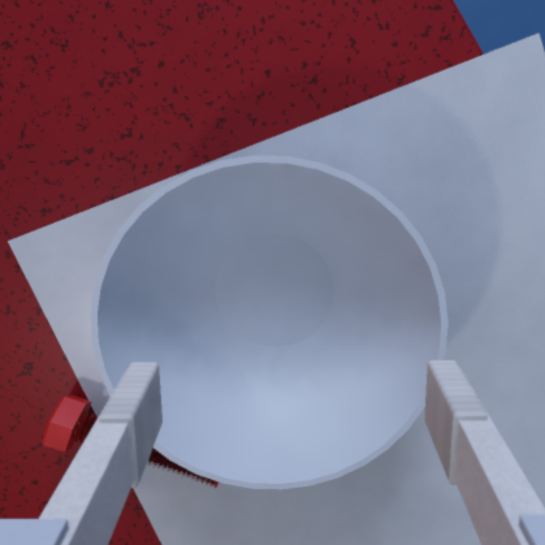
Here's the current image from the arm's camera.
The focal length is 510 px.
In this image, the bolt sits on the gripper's left.
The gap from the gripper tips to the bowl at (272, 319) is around 15.9 cm.
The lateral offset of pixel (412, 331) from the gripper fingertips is 5.7 cm right.
